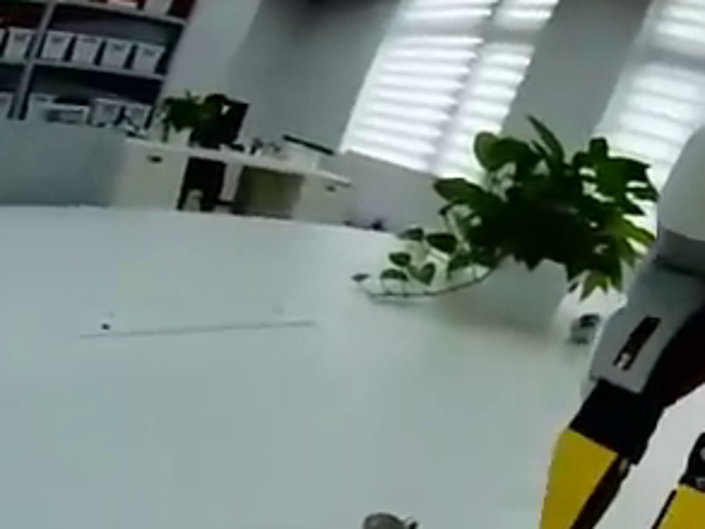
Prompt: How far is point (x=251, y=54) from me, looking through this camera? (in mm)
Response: 5333 mm.

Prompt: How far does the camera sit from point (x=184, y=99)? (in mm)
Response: Roughly 3184 mm from the viewpoint.

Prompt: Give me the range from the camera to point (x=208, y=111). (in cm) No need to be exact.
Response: It's 335 cm away.

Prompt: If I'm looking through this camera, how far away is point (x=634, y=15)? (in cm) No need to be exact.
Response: The depth is 245 cm.

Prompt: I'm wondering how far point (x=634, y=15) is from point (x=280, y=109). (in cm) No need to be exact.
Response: Just about 386 cm.

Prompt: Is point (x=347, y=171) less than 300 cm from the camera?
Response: nope

